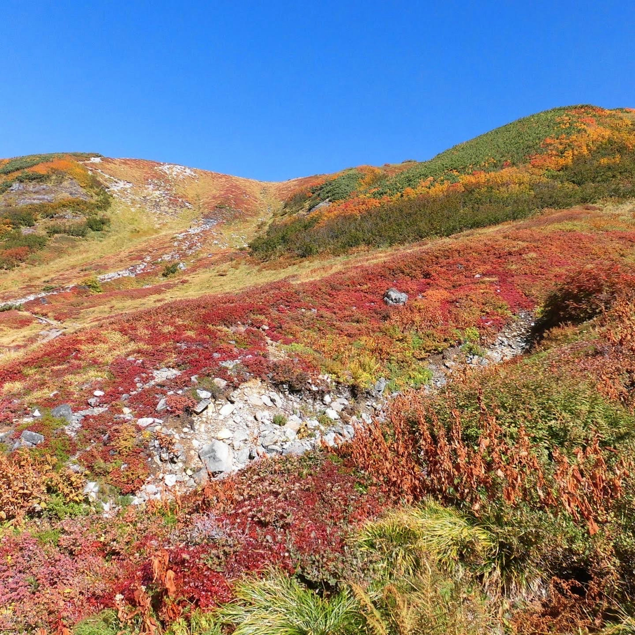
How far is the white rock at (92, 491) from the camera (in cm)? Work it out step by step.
Edges: (91, 481), (91, 501)
True span ~ 38.6 cm
Span in the image = 501 - 481 = 20 px
Focal length ~ 340 px
Depth = focal length * true span / span in the image = 340 * 38.6 / 20 = 656.2 cm
